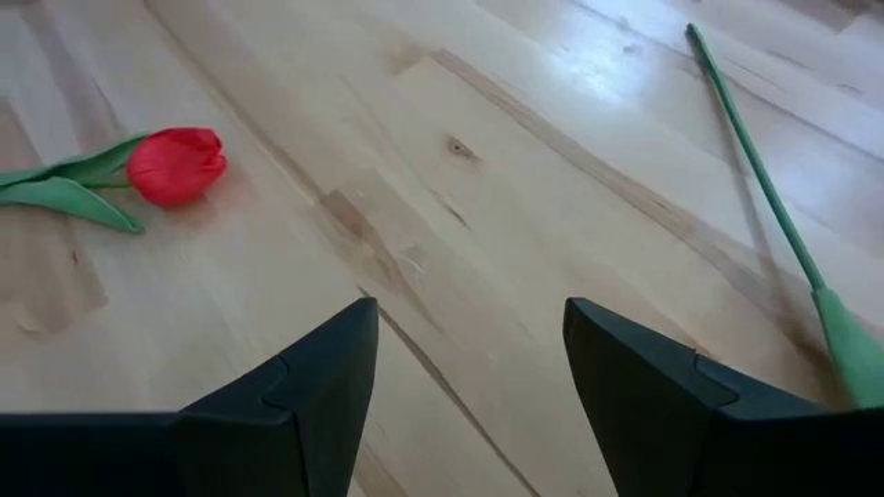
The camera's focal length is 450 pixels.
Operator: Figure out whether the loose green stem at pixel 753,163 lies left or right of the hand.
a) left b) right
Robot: b
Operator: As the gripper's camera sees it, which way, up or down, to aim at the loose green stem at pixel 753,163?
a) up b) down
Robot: a
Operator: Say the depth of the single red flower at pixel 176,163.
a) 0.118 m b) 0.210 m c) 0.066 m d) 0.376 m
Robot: b
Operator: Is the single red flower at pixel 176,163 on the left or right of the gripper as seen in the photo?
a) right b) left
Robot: b
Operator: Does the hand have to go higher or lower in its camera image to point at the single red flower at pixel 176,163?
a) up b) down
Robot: a
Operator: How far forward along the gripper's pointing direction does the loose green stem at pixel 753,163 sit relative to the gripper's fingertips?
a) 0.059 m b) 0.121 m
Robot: b
